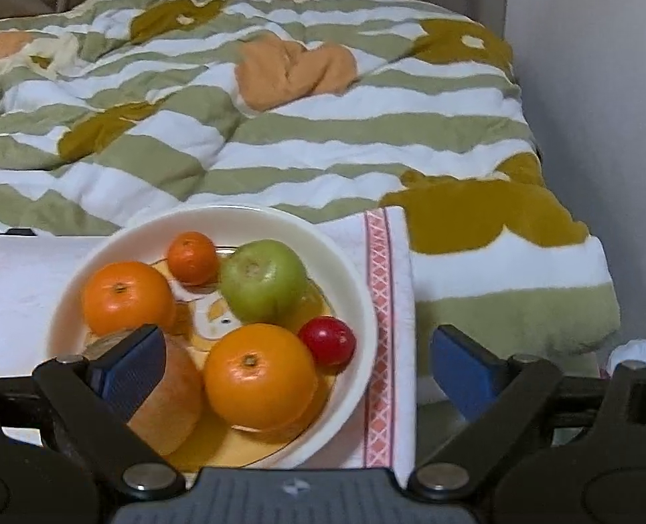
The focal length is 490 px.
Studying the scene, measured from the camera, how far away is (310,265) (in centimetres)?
32.6

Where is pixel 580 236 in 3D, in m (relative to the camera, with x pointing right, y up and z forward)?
(0.266, 0.021, 0.468)

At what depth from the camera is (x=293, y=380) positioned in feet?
0.79

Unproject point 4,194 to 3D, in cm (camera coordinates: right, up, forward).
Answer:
(-50.0, 9.7, 66.7)

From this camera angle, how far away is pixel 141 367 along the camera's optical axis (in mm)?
113

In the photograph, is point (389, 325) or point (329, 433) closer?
point (329, 433)

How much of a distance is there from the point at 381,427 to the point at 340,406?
0.03m

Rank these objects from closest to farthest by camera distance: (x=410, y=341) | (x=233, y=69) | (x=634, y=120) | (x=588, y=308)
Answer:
(x=410, y=341) → (x=588, y=308) → (x=634, y=120) → (x=233, y=69)

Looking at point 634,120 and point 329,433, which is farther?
point 634,120

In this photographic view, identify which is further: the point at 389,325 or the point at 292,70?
the point at 292,70

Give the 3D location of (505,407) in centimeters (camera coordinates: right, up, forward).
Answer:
(3.1, -2.5, 7.8)

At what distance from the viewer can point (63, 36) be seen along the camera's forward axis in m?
0.95

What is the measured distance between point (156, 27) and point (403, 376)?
3.415ft

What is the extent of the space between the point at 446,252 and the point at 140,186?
40.6 centimetres

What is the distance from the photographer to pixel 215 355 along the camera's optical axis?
0.811ft

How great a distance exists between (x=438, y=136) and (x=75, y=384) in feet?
2.33

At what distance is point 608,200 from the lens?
0.76 m

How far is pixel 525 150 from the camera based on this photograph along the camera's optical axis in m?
0.67

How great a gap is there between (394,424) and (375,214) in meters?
0.18

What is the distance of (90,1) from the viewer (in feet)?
3.65

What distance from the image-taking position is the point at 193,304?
0.32 meters

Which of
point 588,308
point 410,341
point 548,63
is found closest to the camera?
point 410,341

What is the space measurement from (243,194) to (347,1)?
716mm
